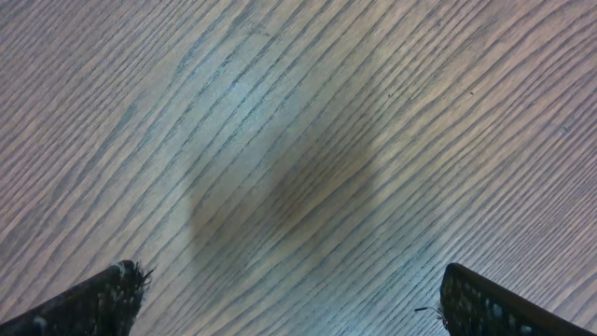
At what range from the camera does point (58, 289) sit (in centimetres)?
18.7

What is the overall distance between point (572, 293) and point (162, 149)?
282 mm

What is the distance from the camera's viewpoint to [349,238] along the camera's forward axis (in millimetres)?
192

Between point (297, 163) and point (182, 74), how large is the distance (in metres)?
0.088

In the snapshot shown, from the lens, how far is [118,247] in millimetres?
187

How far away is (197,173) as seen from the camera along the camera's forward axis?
0.185 meters

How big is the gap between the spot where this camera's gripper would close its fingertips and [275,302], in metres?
0.112

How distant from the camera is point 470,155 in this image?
19.1 cm

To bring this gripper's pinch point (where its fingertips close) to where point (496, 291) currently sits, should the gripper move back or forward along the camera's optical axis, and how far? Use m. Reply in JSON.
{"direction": "back", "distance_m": 0.021}

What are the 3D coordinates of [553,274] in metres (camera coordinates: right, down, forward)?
(0.171, 0.072, 0.199)

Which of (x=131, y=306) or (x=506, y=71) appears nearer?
(x=131, y=306)

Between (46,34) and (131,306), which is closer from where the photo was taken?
(131,306)

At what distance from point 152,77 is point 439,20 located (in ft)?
0.584

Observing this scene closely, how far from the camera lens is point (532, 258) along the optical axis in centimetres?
19.7

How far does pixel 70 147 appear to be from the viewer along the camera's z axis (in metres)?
0.182

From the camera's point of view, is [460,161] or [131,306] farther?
[460,161]

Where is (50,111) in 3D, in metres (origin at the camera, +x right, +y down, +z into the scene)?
(-0.147, -0.033, 0.180)

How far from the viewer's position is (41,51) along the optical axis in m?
0.177

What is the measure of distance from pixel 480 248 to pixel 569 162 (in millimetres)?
79

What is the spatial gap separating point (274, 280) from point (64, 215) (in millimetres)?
136

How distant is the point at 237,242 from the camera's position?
18.9 cm

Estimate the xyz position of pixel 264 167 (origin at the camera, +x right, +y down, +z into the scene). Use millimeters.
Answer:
(-19, 0, 187)

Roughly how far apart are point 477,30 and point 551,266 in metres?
0.161

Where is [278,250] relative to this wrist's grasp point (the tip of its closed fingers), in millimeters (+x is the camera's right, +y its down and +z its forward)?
(-11, 18, 96)

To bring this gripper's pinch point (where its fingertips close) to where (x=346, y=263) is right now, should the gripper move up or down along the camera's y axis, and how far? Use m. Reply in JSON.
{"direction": "down", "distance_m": 0.027}
